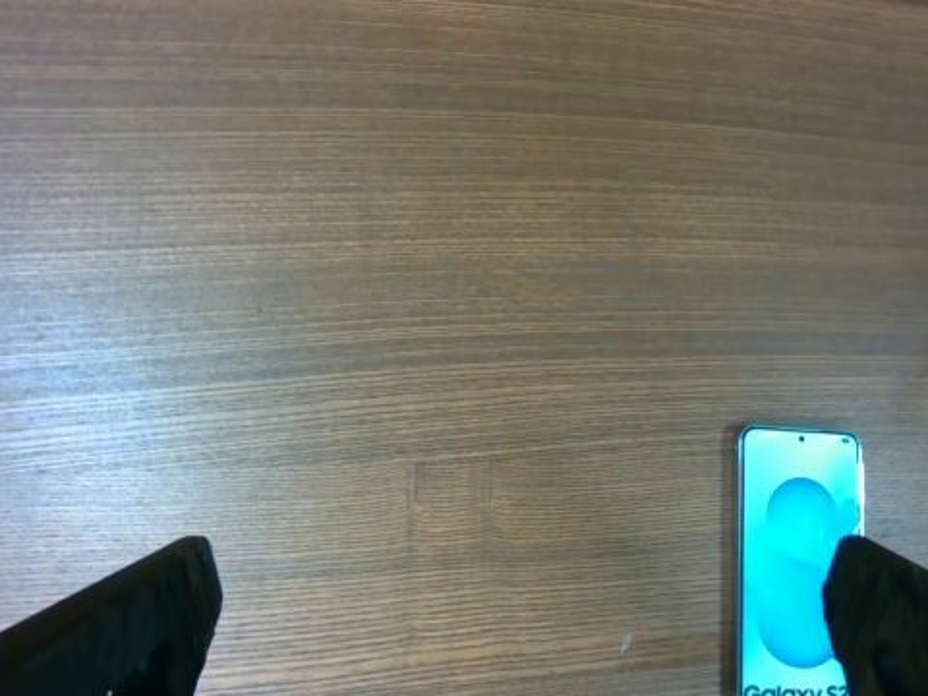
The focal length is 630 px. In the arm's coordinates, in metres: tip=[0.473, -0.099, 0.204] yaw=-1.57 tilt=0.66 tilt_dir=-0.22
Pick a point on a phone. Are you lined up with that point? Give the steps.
Phone: at (803, 480)
Going straight down, the gripper lands at: (450, 499)
Offset right in the image ≈ 0.185 m
Offset up in the image ≈ 0.010 m
Image right, in the arm's axes = (cos(yaw), sin(yaw)) = (cos(-1.57), sin(-1.57)) = (0.001, -1.000)
Image up, in the arm's axes = (-sin(yaw), cos(yaw)) = (1.000, 0.001)
Move = offset right · image right + offset up · image up = 0.185 · (0.001, -1.000) + 0.010 · (1.000, 0.001) = (0.010, -0.185) m
New position = tip + move = (0.473, -0.099) + (0.010, -0.185) = (0.483, -0.284) m
Distance to move = √(0.010² + (-0.185)²) = 0.185 m
Lined up (within 0.02 m)? 0.185 ≥ 0.02, so no
